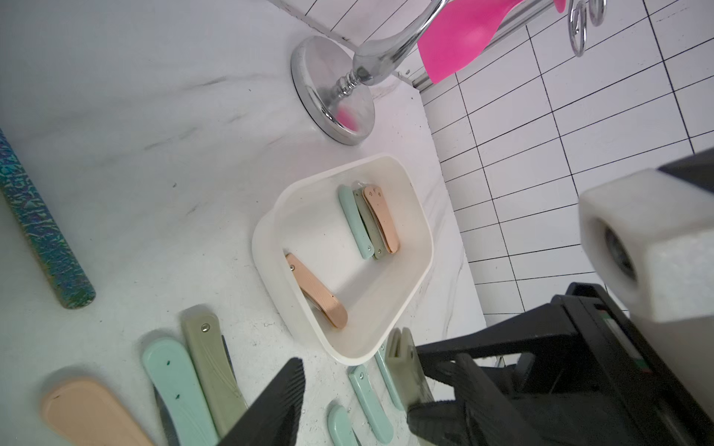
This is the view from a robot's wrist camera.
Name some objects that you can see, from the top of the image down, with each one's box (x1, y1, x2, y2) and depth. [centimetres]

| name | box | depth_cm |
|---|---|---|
| pink silicone spatula | [418, 0, 565, 84] | 33.2 |
| chrome utensil stand | [291, 0, 447, 145] | 35.0 |
| white plastic container | [252, 154, 433, 365] | 28.9 |

